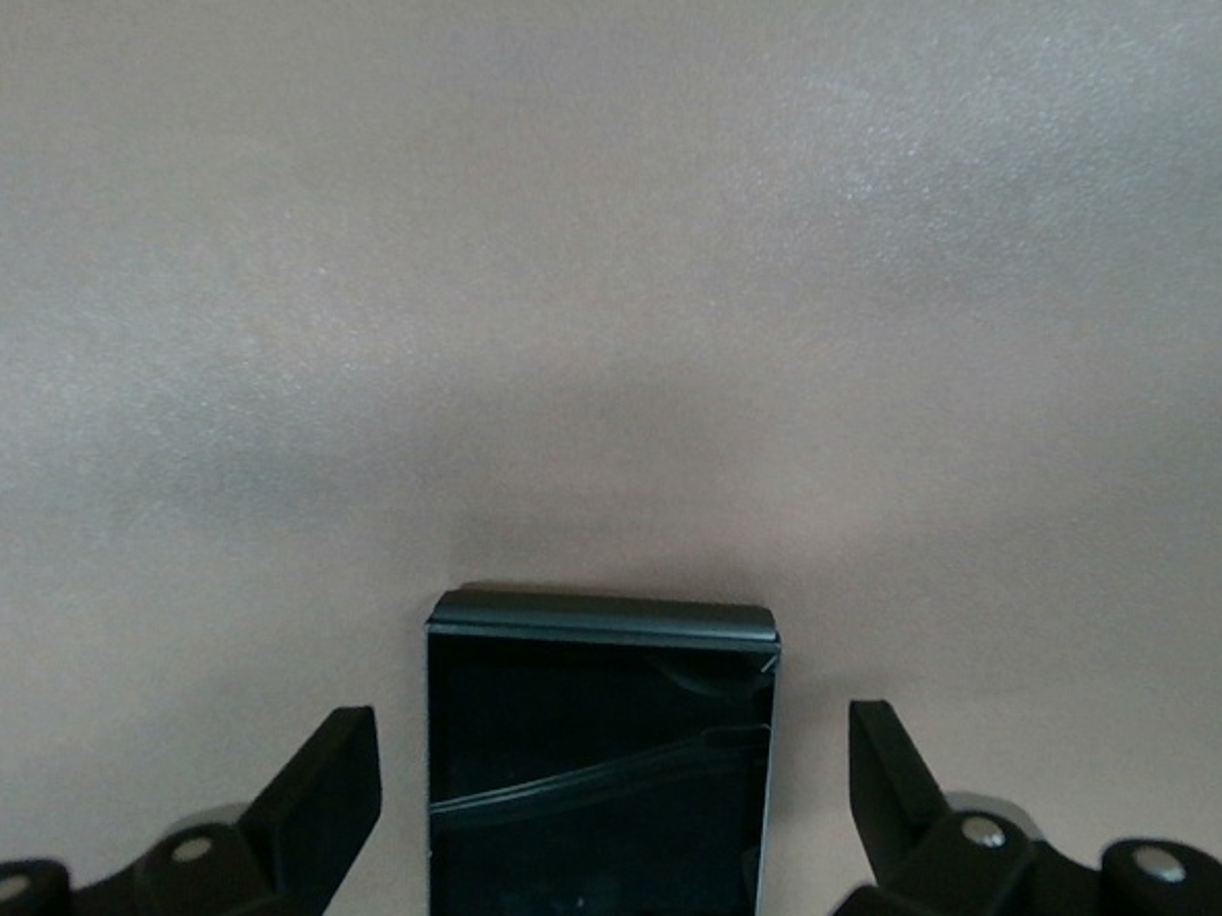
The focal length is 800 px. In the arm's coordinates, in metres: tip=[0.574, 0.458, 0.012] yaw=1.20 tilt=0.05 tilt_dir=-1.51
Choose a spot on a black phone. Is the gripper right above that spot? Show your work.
Black phone: at (600, 757)
Where the gripper would land: (614, 718)
Gap right in the image ~ -0.003 m
Gap up in the image ~ -0.006 m
Image right, in the arm's axes = (cos(yaw), sin(yaw)) = (cos(1.20), sin(1.20)) = (0.362, 0.932)
Image up, in the arm's axes = (-sin(yaw), cos(yaw)) = (-0.932, 0.362)
Move = gap right * image right + gap up * image up = -0.003 * (0.362, 0.932) + (-0.006) * (-0.932, 0.362) = (0.005, -0.005) m
New position = tip + move = (0.574, 0.458) + (0.005, -0.005) = (0.579, 0.453) m
Length of the move = sqrt(0.005**2 + (-0.005)**2) = 0.007 m
Lined up (within 0.02 m)? 0.007 < 0.02, so yes
